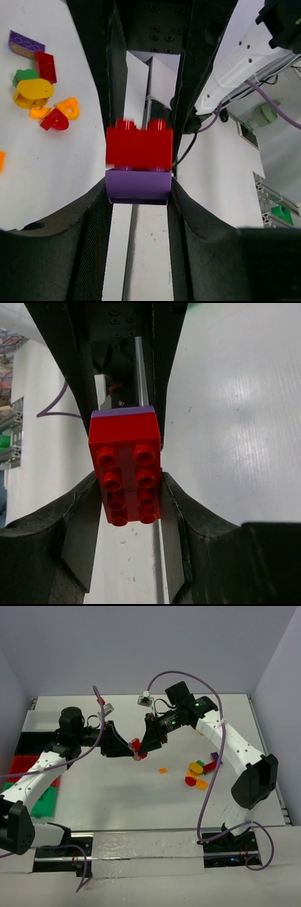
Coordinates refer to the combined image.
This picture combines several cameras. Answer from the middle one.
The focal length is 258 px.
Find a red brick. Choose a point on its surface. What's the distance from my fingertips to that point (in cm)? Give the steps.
Where the fingertips would meet: pixel (130, 477), depth: about 14.9 cm
Red brick: pixel (125, 467), depth: about 12.2 cm
Ahead = object depth - fingertip depth = 12.2 - 14.9 = -2.7 cm
Right of the fingertips: about -0.2 cm
Down from the fingertips: about -0.8 cm
Straight-line distance = sqrt(ahead^2 + right^2 + down^2) = sqrt((-2.7)^2 + (-0.2)^2 + (-0.8)^2) = 2.8 cm
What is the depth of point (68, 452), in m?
0.664
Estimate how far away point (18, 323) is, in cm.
37.6
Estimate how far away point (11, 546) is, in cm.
4.7
